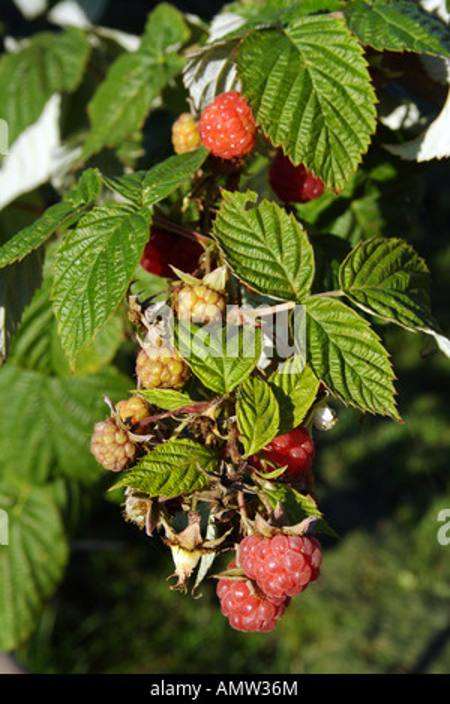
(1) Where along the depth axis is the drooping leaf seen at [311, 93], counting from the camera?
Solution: 29.9 cm
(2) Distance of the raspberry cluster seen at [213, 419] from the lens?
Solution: 26.1 cm
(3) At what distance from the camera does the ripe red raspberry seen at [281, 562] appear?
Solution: 24.8 cm
